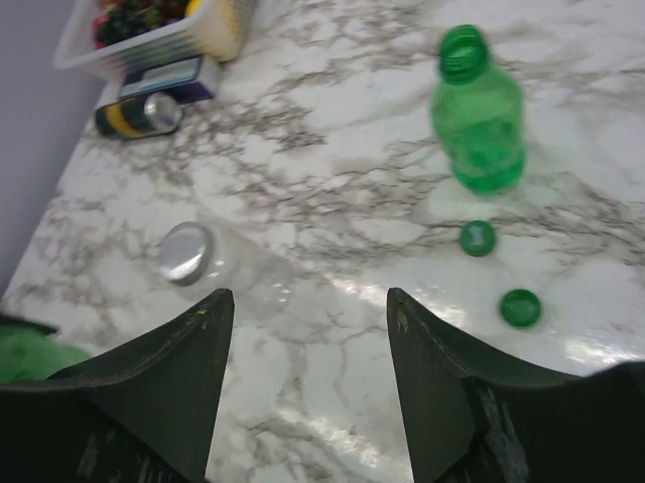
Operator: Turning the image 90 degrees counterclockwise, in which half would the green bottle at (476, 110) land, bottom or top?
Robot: Top.
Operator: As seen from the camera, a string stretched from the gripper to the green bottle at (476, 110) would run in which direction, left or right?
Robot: Right.
